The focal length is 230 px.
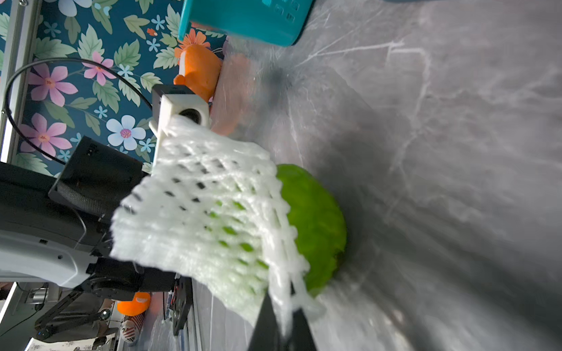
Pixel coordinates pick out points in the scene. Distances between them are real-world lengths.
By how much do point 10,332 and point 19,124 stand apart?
0.656 m

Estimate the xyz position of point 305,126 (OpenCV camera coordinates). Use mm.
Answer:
(20, -38, 188)

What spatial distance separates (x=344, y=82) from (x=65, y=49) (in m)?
0.677

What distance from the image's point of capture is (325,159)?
15.9 centimetres

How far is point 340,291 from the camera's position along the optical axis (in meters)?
0.129

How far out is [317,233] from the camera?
0.348ft

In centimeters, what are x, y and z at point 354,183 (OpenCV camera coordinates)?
(4.3, 0.4, 13.3)

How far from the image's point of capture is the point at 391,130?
0.120 meters

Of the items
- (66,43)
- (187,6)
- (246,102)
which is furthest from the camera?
(66,43)

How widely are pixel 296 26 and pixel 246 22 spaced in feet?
0.169

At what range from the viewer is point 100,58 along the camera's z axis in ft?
1.752

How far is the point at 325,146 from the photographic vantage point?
0.161m

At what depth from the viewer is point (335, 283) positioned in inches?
5.21

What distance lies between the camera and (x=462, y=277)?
85 mm

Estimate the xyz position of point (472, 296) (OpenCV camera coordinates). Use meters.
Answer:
(0.066, 0.039, 0.082)

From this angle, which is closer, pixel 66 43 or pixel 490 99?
pixel 490 99

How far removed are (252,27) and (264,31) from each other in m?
0.013

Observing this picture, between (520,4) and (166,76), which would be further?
(166,76)

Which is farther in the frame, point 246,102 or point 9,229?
point 246,102

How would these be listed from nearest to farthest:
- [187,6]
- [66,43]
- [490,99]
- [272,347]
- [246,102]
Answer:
[272,347] < [490,99] < [187,6] < [246,102] < [66,43]

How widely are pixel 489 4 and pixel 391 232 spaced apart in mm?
98

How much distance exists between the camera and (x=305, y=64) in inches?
8.22
